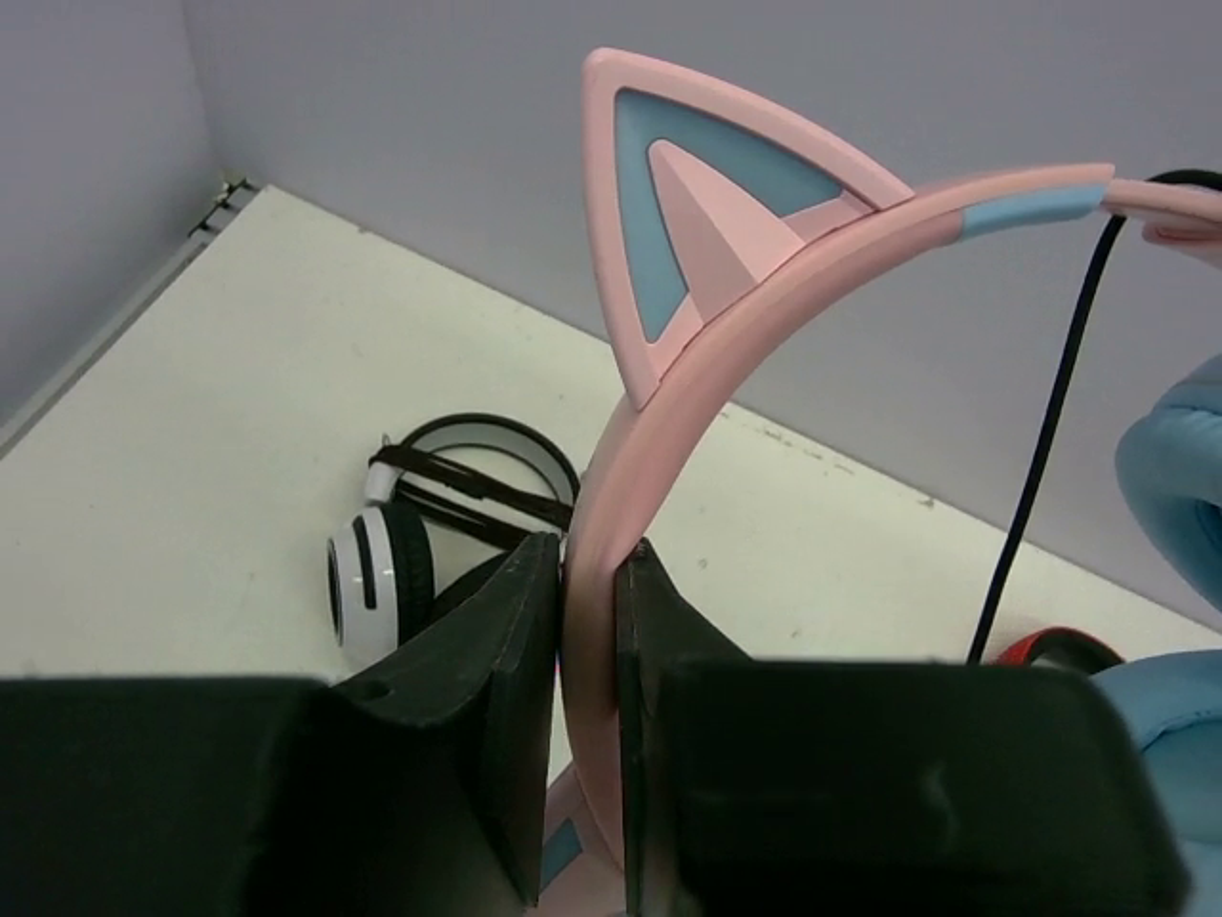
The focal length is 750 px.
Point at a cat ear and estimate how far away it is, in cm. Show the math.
Position in the image: (711, 182)
Edge pixels: (588, 60), (760, 281)
Size in the image = √((760 − 588)² + (281 − 60)²) = 280 px
Real size ≈ 4.9 cm
Distance = focal length × real size / size in the image = 750 × 4.9 / 280 = 13.1 cm
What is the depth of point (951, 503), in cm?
67.4
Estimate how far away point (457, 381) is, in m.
0.60
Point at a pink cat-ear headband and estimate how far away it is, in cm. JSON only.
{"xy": [736, 218], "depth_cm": 13.4}
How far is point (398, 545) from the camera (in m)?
0.42
